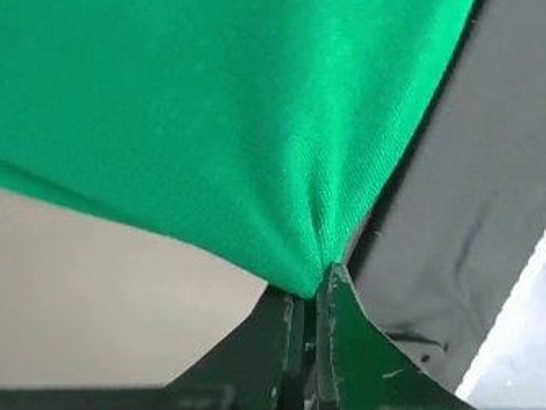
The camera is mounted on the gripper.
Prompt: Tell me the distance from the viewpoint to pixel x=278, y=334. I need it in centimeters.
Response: Around 10.0 centimeters.

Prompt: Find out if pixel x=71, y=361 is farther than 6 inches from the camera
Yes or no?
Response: yes

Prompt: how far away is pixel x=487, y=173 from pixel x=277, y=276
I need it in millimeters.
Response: Estimated: 234 millimeters.

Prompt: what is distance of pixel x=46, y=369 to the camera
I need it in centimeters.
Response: Around 28.3 centimeters.

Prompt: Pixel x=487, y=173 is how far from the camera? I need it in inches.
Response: 13.2 inches.

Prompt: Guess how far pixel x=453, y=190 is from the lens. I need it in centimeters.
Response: Its depth is about 33.0 centimeters.

